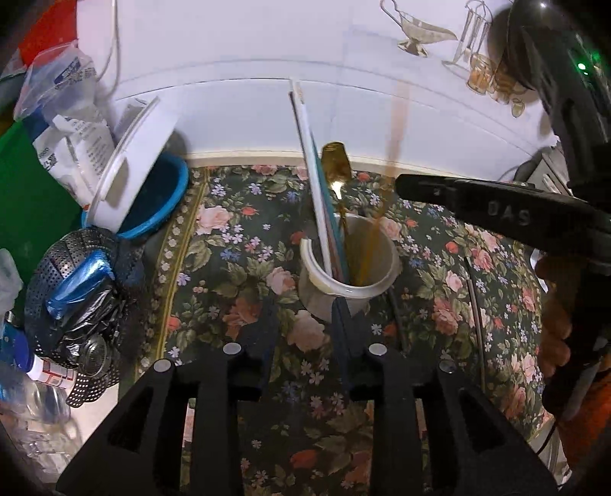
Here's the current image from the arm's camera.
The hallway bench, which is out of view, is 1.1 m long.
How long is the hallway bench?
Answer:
The hallway bench is 1.1 m long.
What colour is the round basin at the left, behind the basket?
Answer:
The round basin is blue.
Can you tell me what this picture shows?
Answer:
A black gripper reaches over a cloth-covered surface where a white container holds a gold-coloured spoon and some long thin items, with a basket and other household things at the left.
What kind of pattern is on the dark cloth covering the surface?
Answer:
The cloth has a floral pattern with roses, small blossoms and green leaves.
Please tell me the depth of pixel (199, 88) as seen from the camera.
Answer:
25.8 cm
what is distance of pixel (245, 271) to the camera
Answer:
28.2 cm
